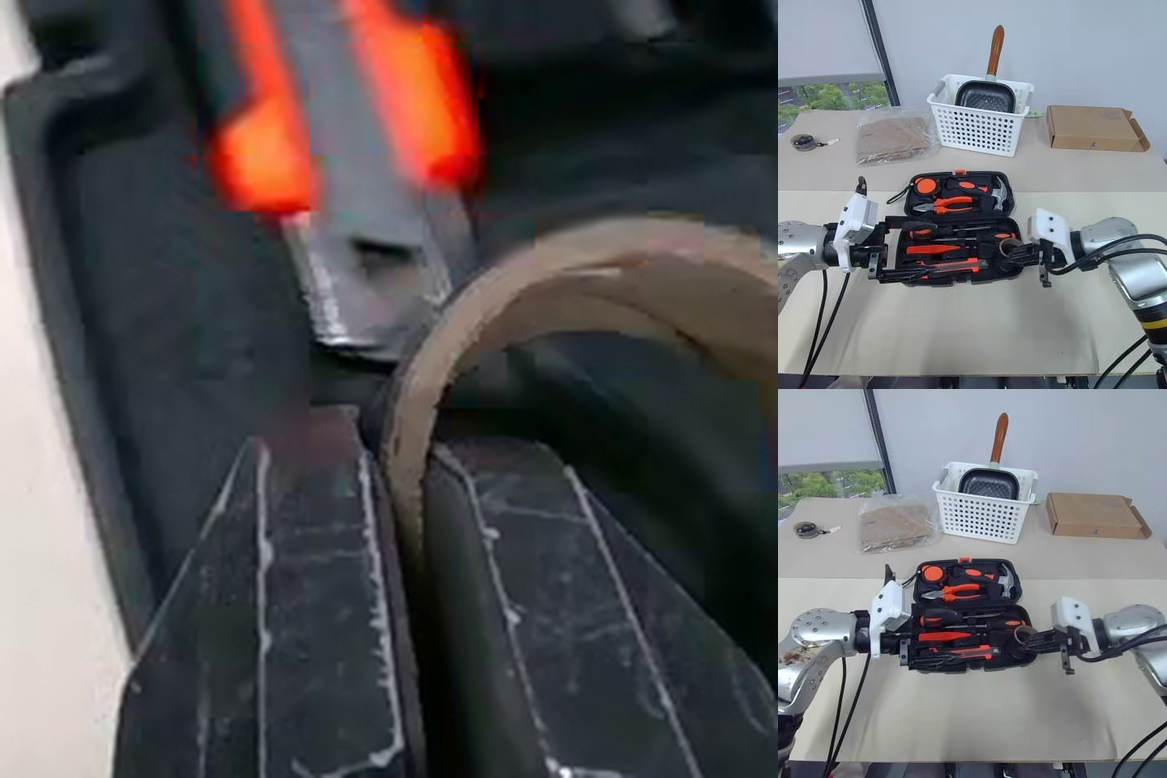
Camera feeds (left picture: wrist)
* **camera-to-point (114, 44) distance:** 6.2 inches
* **the open black tool case @ (100, 222) depth value:** 5.9 inches
* **farther from viewpoint point (78, 283) vs point (202, 618):** point (78, 283)
* **range to point (110, 353):** 5.6 inches
* **measured depth of point (589, 561):** 3.1 inches
